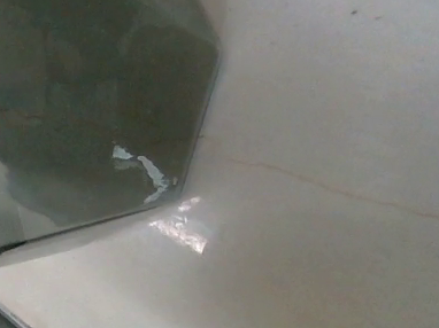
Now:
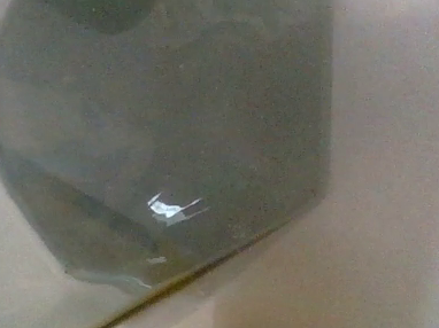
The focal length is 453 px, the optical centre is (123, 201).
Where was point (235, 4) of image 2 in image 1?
out of view
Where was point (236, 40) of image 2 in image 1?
out of view
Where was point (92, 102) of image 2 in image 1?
out of view
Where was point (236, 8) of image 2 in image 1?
out of view
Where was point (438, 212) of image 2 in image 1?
out of view
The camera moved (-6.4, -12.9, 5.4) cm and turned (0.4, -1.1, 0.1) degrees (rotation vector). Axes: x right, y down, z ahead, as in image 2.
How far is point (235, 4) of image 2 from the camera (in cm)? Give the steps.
Match in image 1: out of view, so can't triangulate
Depth ≈ 8.3 cm
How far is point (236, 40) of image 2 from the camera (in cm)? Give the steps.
Match in image 1: out of view, so can't triangulate
Depth ≈ 8.4 cm
